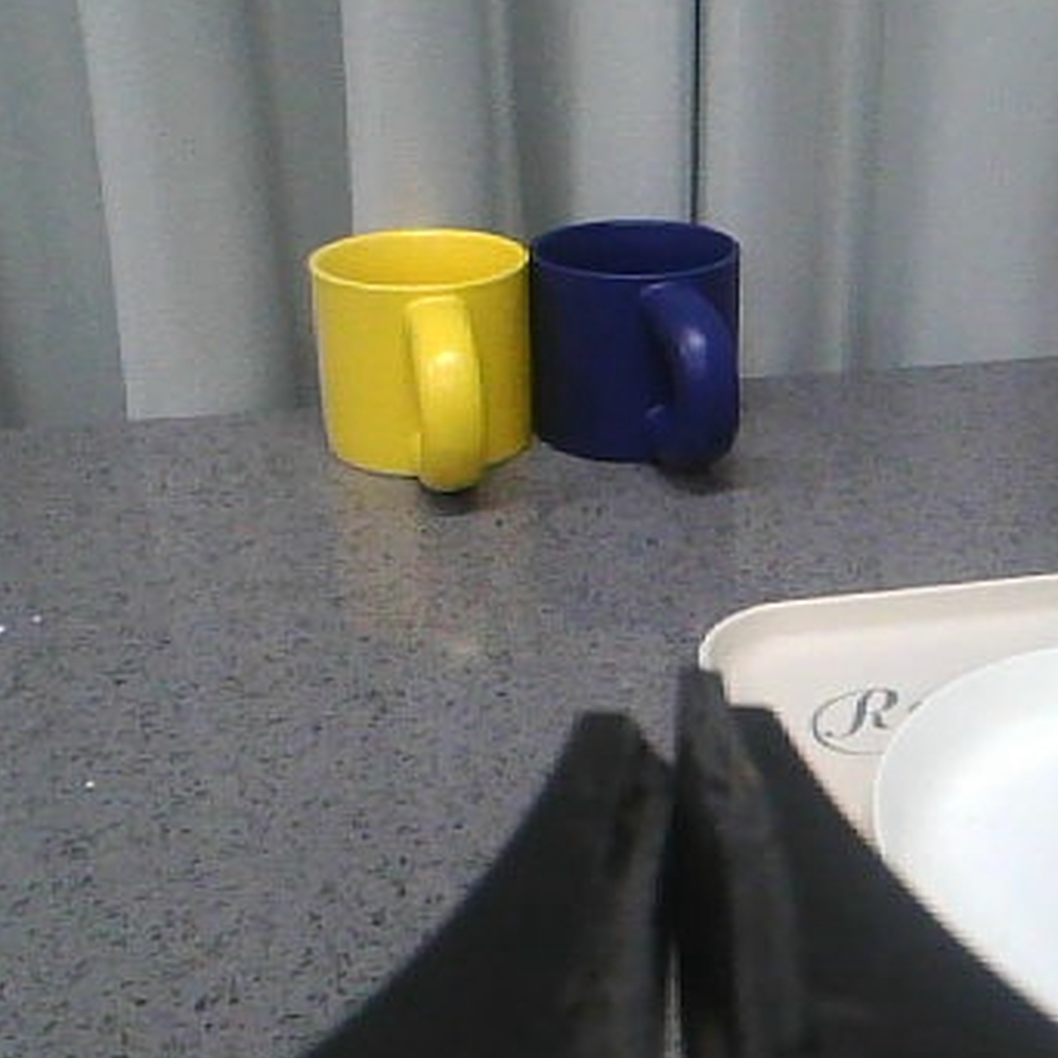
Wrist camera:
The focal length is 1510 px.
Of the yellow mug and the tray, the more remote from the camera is the yellow mug.
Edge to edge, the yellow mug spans 8.4cm.
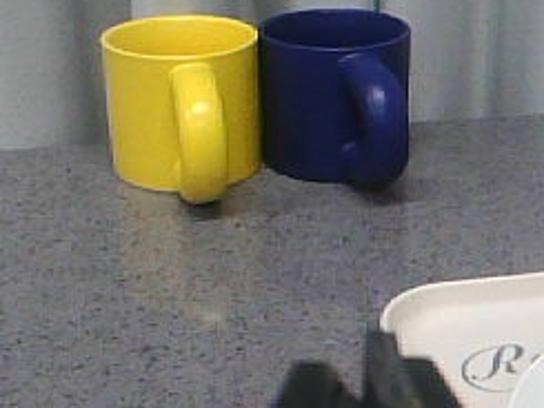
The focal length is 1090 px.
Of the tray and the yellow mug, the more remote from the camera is the yellow mug.
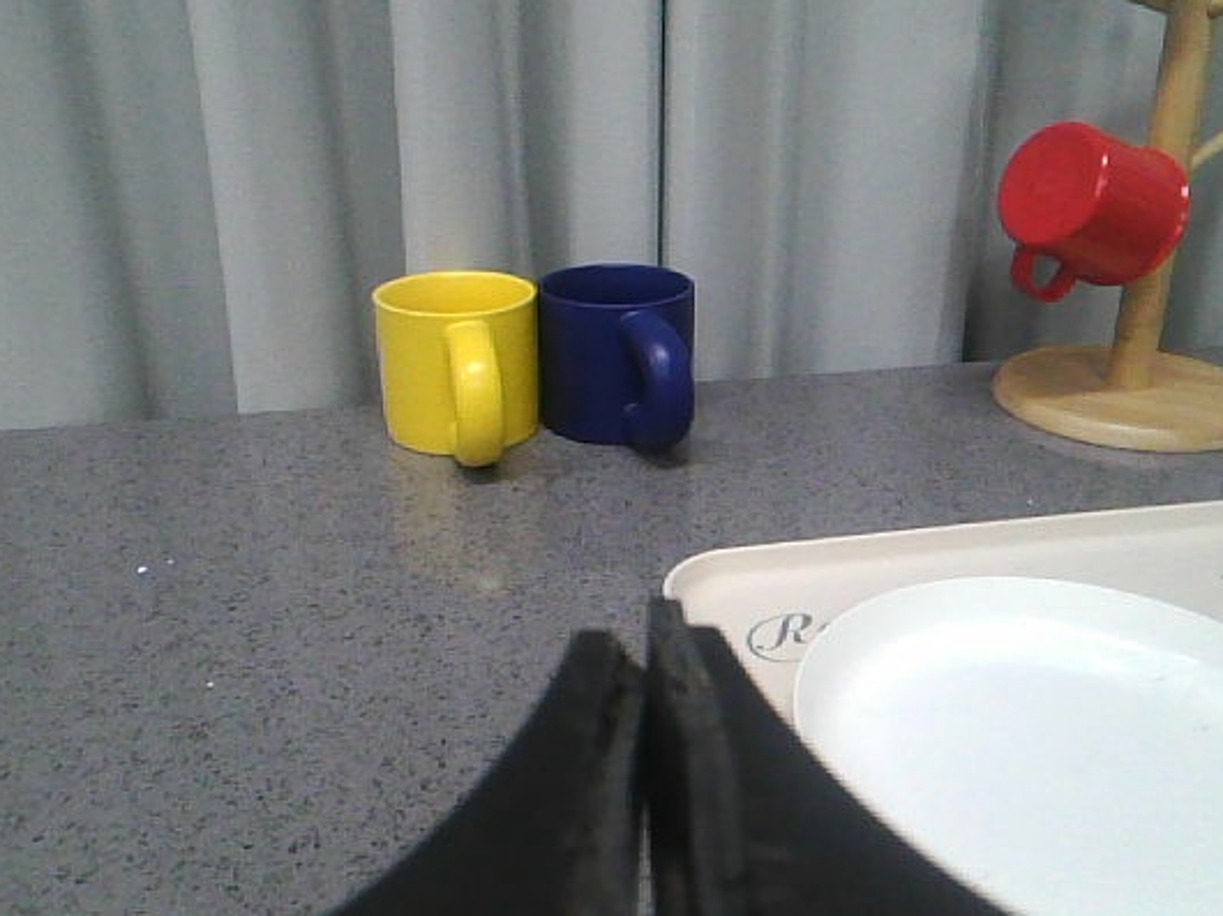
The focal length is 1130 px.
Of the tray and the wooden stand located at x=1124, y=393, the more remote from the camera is the wooden stand.
